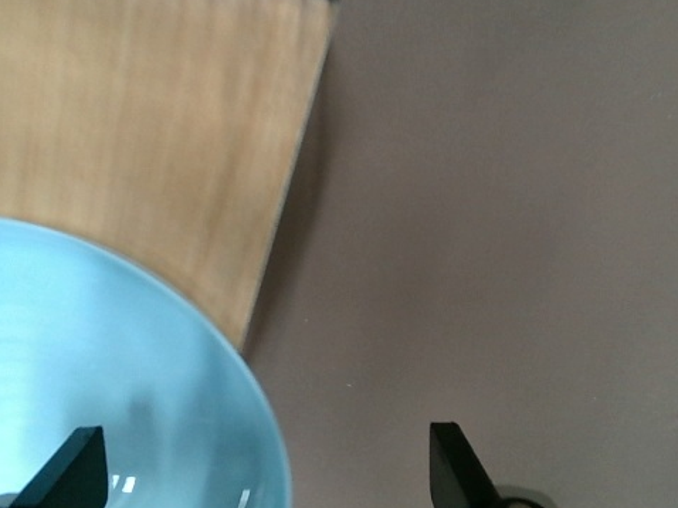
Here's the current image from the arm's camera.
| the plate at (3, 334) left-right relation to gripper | left |
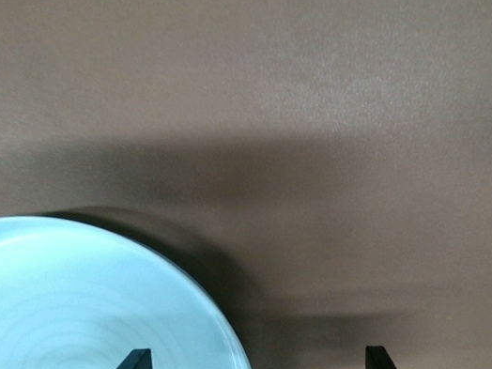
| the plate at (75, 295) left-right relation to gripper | left |
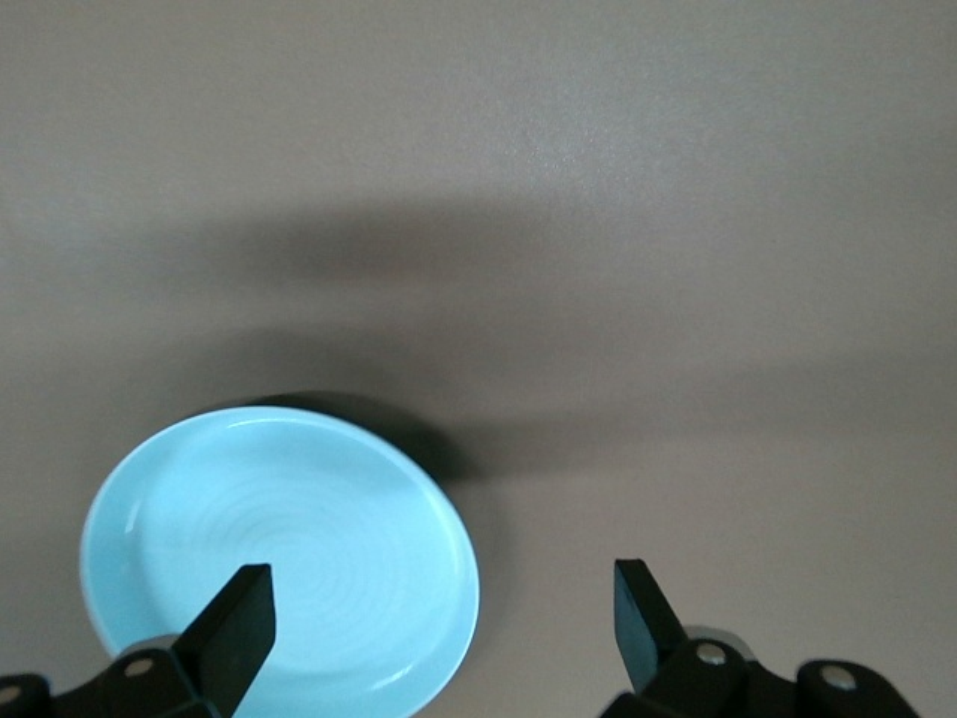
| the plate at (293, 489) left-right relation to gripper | left |
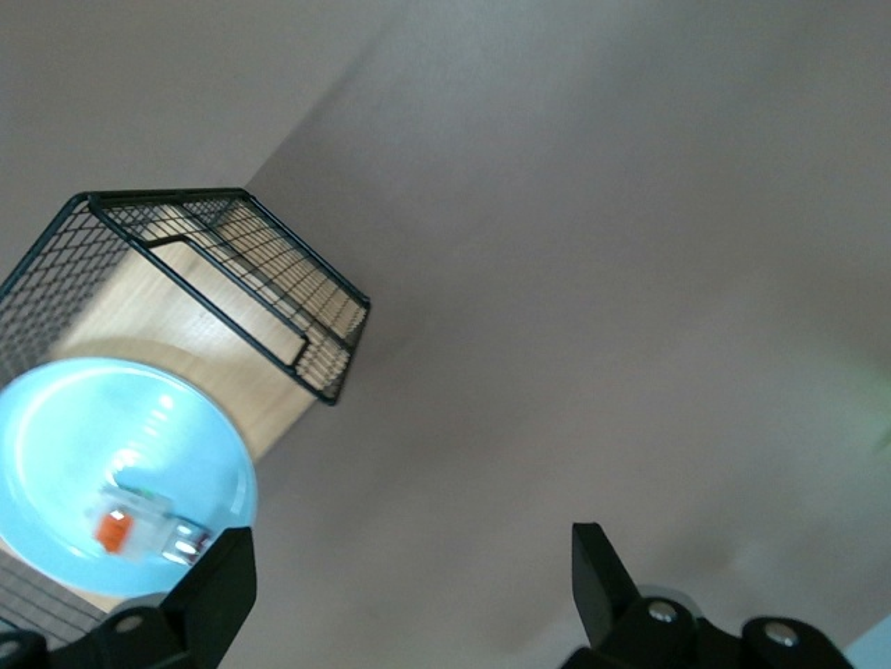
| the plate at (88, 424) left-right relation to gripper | left |
